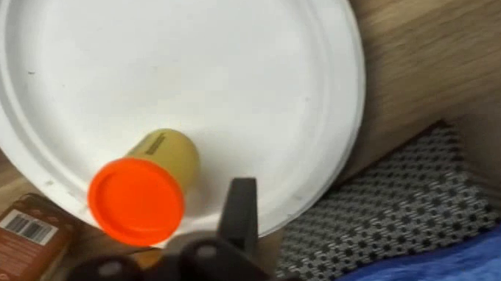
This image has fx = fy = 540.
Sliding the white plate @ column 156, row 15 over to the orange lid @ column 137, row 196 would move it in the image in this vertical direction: down.
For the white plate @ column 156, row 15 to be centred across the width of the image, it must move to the right.
